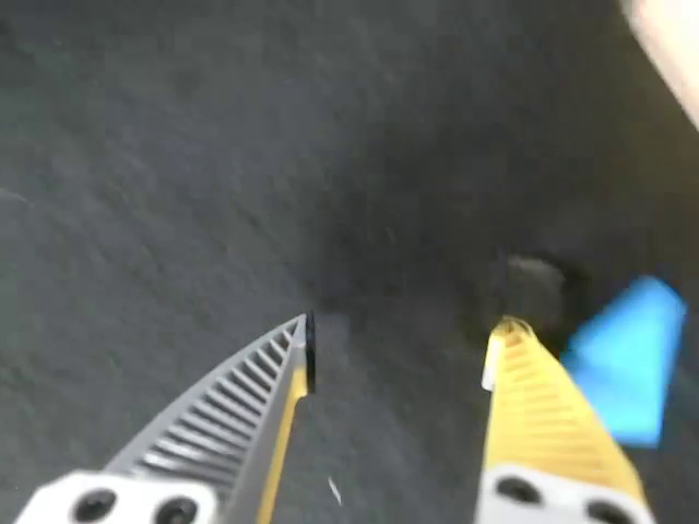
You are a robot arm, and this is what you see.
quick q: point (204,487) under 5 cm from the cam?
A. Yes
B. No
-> B
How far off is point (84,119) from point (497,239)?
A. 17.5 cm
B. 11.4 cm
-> B
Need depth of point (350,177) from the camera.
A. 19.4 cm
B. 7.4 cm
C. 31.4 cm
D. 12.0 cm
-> D
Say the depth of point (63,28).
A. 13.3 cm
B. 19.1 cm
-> A
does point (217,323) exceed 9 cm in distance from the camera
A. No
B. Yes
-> B
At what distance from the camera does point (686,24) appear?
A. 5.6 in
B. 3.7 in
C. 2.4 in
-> B
